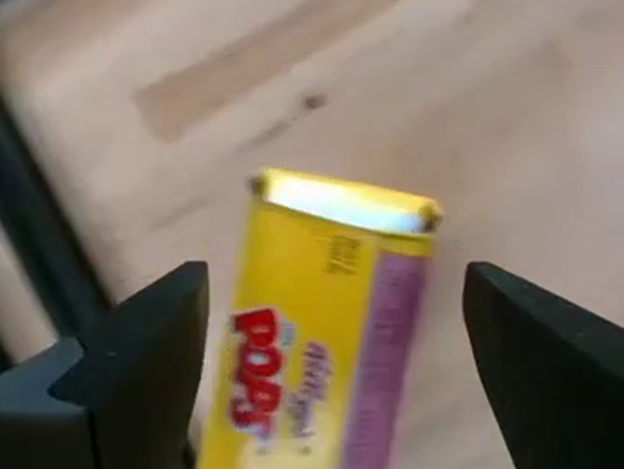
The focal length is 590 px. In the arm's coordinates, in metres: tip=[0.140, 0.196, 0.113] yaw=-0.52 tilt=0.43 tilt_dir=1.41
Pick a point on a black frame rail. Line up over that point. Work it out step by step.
Black frame rail: pixel (6, 203)
Going straight down, the gripper lands at: (346, 291)
Offset right in the image ≈ -0.148 m
Offset up in the image ≈ 0.020 m
Image right, in the arm's axes = (cos(yaw), sin(yaw)) = (cos(-0.52), sin(-0.52)) = (0.868, -0.497)
Image up, in the arm's axes = (-sin(yaw), cos(yaw)) = (0.497, 0.868)
Move = offset right × image right + offset up × image up = -0.148 × (0.868, -0.497) + 0.020 × (0.497, 0.868) = (-0.119, 0.091) m
New position = tip + move = (0.140, 0.196) + (-0.119, 0.091) = (0.021, 0.287) m
Distance to move = √((-0.119)² + 0.091²) = 0.150 m
Lined up before the move (within 0.02 m)? 0.150 ≥ 0.02, so no
